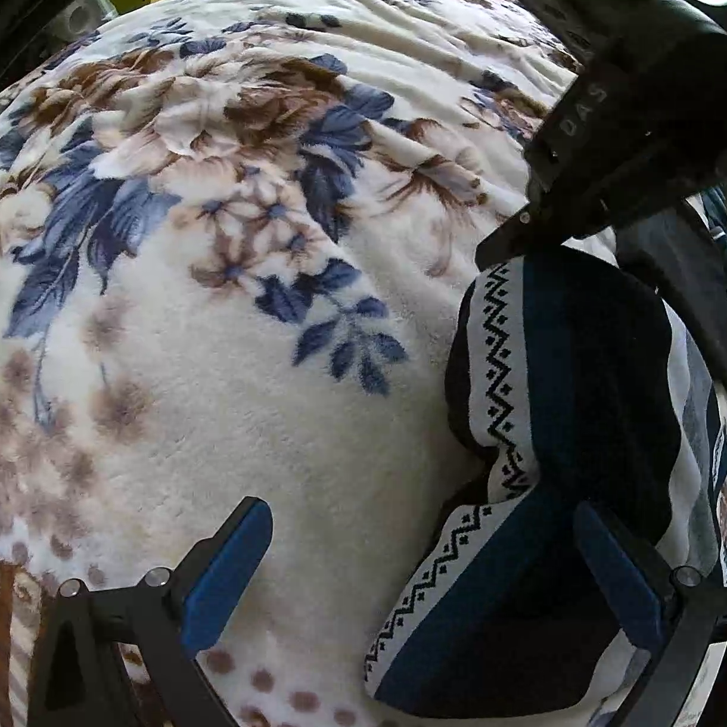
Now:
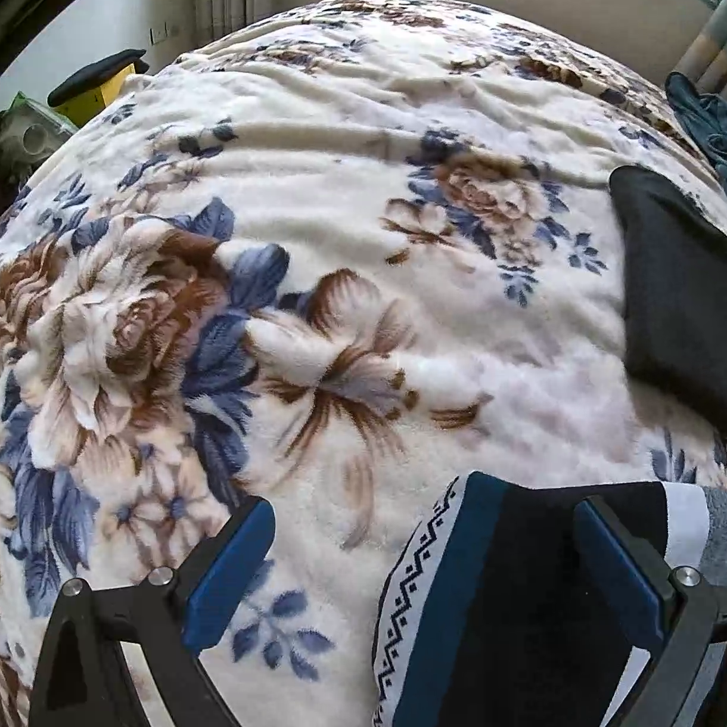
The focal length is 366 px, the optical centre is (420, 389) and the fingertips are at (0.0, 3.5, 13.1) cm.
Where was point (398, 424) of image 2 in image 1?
[471, 210]
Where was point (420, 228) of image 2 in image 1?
[482, 119]
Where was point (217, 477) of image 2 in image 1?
[317, 203]
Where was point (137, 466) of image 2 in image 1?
[239, 177]
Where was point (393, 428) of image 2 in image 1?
[468, 211]
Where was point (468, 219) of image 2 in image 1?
[514, 128]
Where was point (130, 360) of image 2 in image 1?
[252, 113]
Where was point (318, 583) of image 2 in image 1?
[401, 297]
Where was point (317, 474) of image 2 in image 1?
[410, 219]
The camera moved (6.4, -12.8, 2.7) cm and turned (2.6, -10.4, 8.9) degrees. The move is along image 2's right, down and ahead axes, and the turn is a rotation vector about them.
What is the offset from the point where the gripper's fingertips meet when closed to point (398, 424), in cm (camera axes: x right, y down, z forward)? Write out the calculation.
Match in image 1: (471, 210)
Lens distortion: too large to triangulate
Depth by eye ≈ 18.1 cm
Right of the camera = (x - centre x) · depth / focal length = (398 - 420) · 18.1 / 366 = -1.1 cm
Down from the camera = (y - centre y) · depth / focal length = (424 - 389) · 18.1 / 366 = 1.7 cm
From the fingertips = (right, down, depth) - fingertips = (-1.1, 1.7, 18.1) - (0.0, 3.5, 13.1) = (-1.1, -1.8, 5.0) cm
If I closed now, would that point be between the fingertips? no
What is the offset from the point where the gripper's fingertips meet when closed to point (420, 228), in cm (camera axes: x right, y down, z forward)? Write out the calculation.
Match in image 1: (482, 119)
Lens distortion: too large to triangulate
Depth by eye ≈ 22.6 cm
Right of the camera ≈ 0.0 cm
Down from the camera ≈ -10.6 cm
From the fingertips = (right, down, depth) - fingertips = (0.0, -10.6, 22.6) - (0.0, 3.5, 13.1) = (0.0, -14.1, 9.5) cm
If I closed now, would that point be between the fingertips? no
